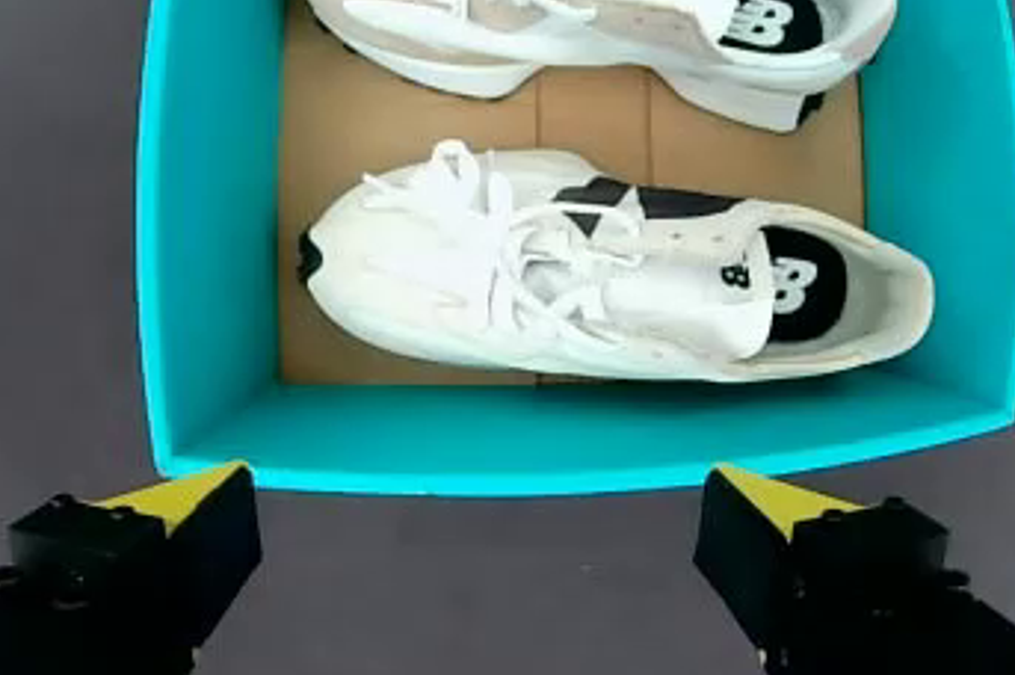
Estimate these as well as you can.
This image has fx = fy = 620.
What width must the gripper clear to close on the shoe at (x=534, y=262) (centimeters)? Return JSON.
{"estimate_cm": 8.3}

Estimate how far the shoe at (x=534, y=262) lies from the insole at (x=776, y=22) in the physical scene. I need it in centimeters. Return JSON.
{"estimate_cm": 18.6}

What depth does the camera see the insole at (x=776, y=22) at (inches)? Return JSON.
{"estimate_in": 11.3}

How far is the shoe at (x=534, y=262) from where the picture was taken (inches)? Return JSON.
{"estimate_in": 10.0}

